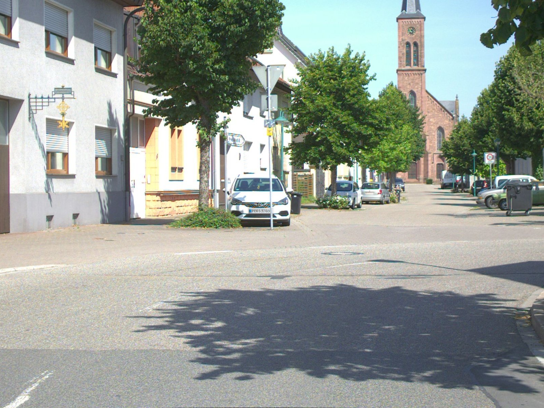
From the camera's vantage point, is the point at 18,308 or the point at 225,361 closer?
the point at 225,361

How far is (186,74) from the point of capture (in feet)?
101

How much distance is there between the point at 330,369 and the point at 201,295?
549 cm

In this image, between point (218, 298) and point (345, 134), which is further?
point (345, 134)

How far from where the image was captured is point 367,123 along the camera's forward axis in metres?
60.7

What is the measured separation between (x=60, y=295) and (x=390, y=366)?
6421 mm

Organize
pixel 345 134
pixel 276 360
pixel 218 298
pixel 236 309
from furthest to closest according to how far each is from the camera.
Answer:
pixel 345 134 → pixel 218 298 → pixel 236 309 → pixel 276 360

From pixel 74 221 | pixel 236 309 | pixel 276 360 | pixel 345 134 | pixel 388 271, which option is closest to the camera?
pixel 276 360

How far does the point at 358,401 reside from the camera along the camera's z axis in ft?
25.8

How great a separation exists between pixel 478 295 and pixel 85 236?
44.6ft

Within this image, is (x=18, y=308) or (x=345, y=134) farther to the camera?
(x=345, y=134)

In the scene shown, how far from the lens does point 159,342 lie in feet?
35.0

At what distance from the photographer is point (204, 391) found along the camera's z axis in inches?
326

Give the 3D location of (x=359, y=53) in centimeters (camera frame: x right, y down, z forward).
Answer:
(470, -799, 6243)

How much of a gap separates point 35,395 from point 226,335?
3261 mm

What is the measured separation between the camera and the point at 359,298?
14.3 meters

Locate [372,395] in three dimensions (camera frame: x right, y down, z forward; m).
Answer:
(0.69, 1.31, 8.05)

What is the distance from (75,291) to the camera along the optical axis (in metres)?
14.9

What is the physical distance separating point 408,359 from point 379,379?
1.07 metres

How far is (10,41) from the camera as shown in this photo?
85.6ft

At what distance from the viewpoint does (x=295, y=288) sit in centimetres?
1522

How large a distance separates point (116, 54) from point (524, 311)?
2429cm

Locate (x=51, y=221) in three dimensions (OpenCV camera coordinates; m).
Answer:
(-5.42, 0.42, 28.49)
